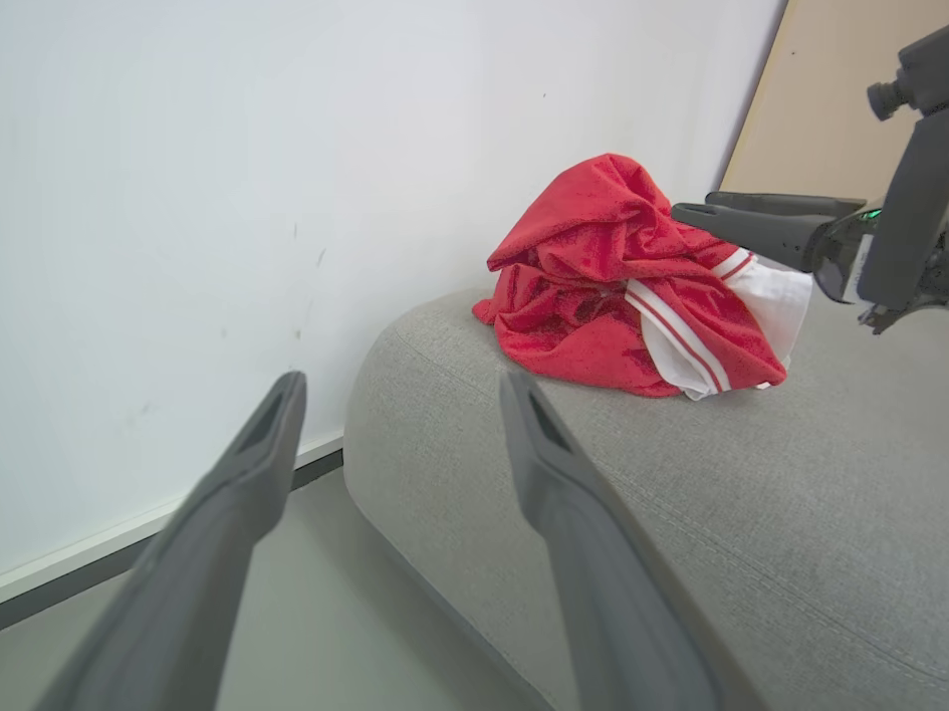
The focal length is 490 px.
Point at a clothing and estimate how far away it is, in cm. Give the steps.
Location: (620, 312)
Opposite edges: (517, 222), (761, 385)
Apparent span = √((761 − 517)² + (385 − 222)²) = 293 px
Actual span ≈ 23.1 cm
Distance = focal length × actual span ÷ apparent span = 490 × 23.1 ÷ 293 = 38.6 cm
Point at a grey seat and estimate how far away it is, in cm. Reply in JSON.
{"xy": [815, 488], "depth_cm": 32.4}
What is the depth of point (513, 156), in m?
0.719
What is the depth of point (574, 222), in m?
0.376
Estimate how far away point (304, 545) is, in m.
0.633
